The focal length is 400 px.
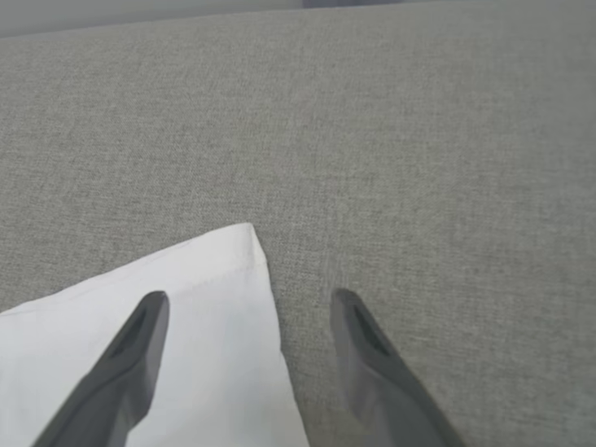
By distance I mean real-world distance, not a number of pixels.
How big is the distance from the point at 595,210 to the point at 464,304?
4.9cm

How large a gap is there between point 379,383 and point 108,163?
0.147m

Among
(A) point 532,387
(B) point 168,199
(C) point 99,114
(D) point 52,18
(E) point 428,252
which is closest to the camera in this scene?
(A) point 532,387

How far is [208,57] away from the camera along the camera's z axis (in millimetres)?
190

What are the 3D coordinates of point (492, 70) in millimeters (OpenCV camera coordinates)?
(70, -55, 161)

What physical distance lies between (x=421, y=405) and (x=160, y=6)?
1.869ft

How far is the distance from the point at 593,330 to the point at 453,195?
54 millimetres

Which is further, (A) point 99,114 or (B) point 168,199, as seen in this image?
(A) point 99,114

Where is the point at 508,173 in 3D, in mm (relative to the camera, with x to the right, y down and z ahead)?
(67, -15, 140)

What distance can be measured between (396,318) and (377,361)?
0.046 m

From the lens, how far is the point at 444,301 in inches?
4.88

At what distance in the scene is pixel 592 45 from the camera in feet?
0.528

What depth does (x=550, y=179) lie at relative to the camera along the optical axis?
13.7 centimetres

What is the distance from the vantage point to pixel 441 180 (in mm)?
142

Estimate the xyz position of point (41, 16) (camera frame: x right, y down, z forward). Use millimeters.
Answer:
(-358, -291, 540)

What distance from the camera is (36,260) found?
15.3 cm

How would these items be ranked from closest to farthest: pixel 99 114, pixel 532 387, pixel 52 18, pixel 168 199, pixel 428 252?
pixel 532 387, pixel 428 252, pixel 168 199, pixel 99 114, pixel 52 18

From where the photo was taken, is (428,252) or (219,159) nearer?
(428,252)

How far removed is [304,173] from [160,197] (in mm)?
58

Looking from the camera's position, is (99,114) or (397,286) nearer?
(397,286)

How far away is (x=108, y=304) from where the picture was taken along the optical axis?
0.453 ft

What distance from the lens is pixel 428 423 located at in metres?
0.067

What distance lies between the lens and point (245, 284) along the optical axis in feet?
0.440
